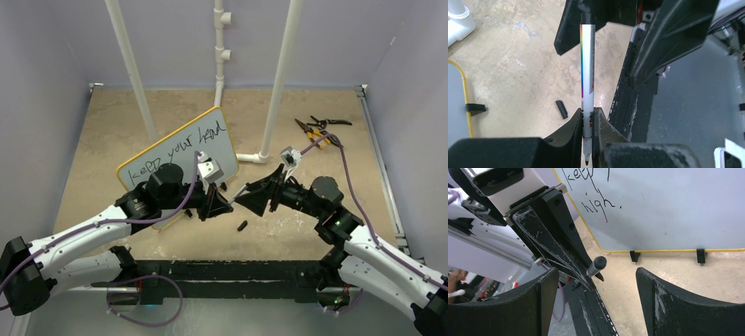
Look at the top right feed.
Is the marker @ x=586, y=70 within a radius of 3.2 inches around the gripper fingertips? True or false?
True.
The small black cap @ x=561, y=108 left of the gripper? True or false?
True.
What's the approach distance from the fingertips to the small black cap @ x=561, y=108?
Something like 3.7 inches.
